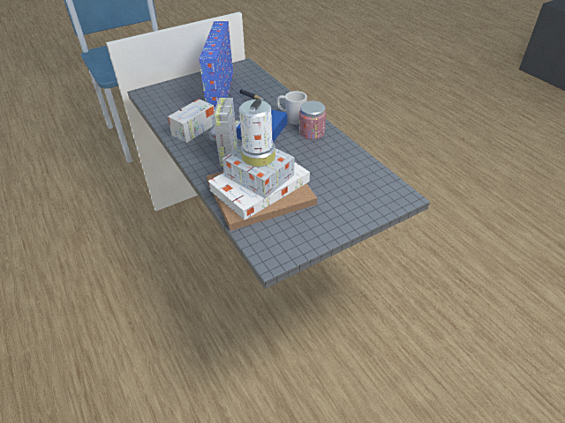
Estimate the depth separation of the jar at 312,120 relative to the box at 259,175. Give it in m. Format: JSON
=> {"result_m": 0.26}
Please tell me whether the can at 256,127 or the surface at 235,53 is farther from the camera. Format: JSON
=> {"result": "surface at 235,53"}
quick check: the surface at 374,129 or the surface at 315,107 closer to cam? Format: JSON
=> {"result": "surface at 315,107"}
If I'm looking through this camera, how far away is the surface at 57,115? Give it in m. Format: JSON
=> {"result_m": 2.76}
distance from camera to the surface at 227,160? Give it in m. Format: JSON
=> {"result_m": 1.14}
What's the camera depth reading for the surface at 242,129? Give it in m. Format: JSON
=> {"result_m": 1.07}
How far off is the surface at 236,226 from whoever took this picture? Give it in m. Format: JSON
=> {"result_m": 1.12}
